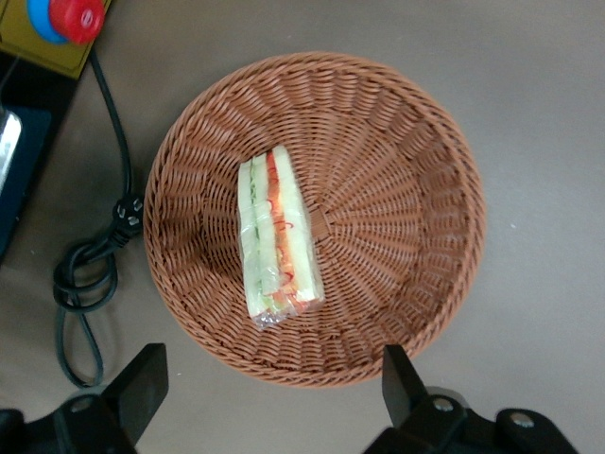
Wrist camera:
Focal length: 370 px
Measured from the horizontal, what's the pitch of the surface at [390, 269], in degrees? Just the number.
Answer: 4
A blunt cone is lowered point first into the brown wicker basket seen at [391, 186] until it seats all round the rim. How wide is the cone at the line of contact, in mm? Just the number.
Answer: 272
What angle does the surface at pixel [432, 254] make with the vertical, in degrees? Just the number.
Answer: 37
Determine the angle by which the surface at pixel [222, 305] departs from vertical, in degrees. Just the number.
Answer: 33
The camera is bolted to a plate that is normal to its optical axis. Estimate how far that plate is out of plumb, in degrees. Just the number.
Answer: 81
